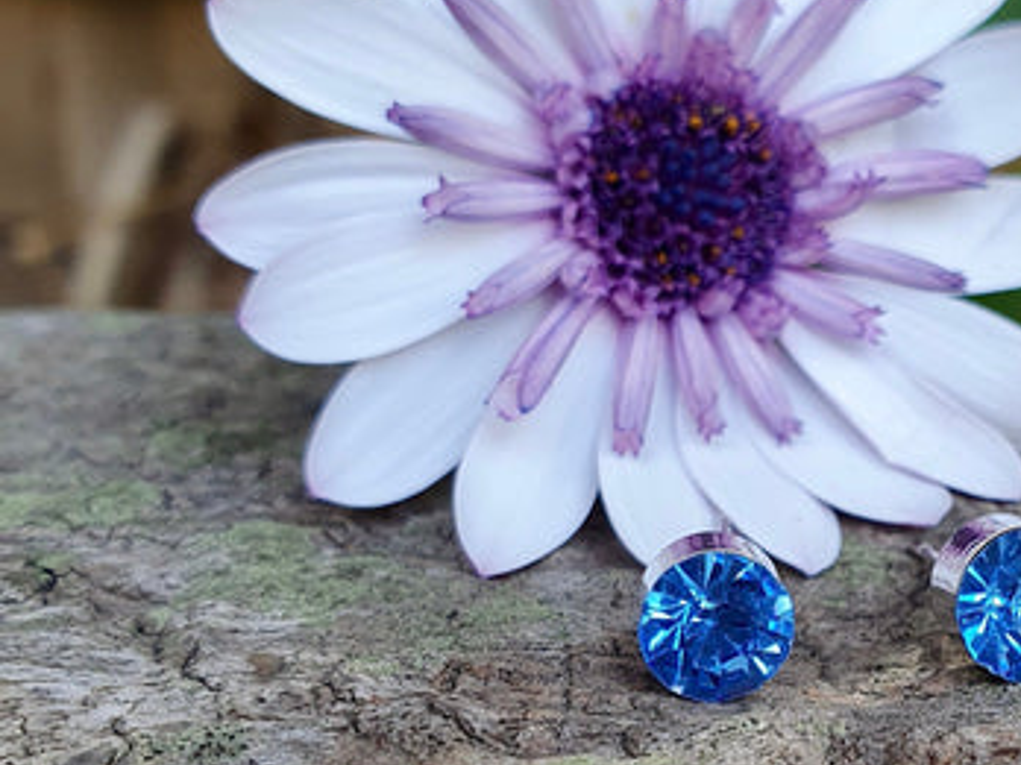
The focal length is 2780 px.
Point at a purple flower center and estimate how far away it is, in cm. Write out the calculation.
Position in the image: (682, 189)
Edge pixels: (564, 203), (822, 168)
Size in the image = sqrt((822 - 564)**2 + (203 - 168)**2) = 260 px
True size ~ 1.5 cm
Depth = focal length * true size / size in the image = 2780 * 1.5 / 260 = 16.0 cm
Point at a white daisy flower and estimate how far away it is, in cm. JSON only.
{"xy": [664, 165], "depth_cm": 16.0}
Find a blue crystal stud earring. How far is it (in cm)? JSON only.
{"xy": [714, 616], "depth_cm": 14.7}
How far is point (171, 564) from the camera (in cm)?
15.8
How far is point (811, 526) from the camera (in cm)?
16.1
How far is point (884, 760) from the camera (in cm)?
14.3
